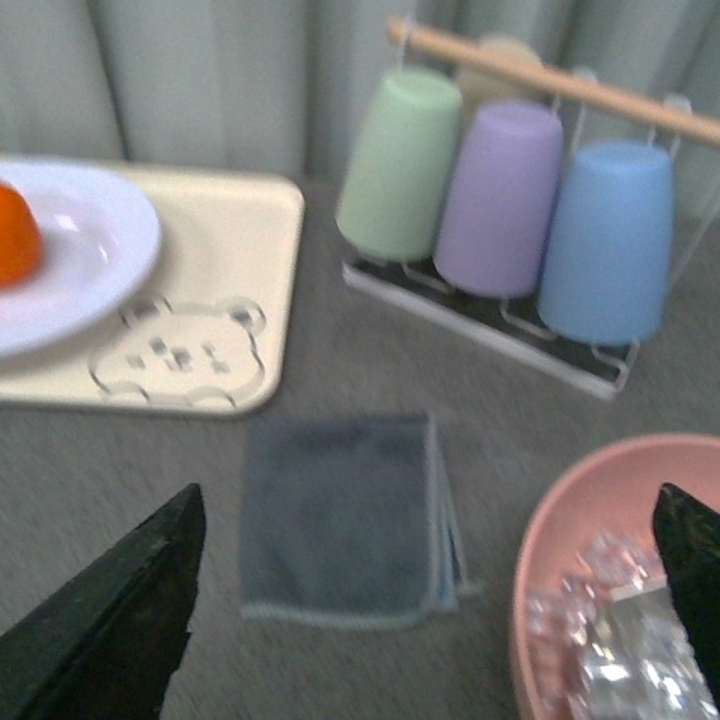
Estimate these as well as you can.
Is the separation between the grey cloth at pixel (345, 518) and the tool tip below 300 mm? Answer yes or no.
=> Yes.
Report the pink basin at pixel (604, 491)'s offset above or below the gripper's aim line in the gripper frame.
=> 132 mm down.
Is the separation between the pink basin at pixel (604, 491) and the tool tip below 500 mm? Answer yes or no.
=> Yes.
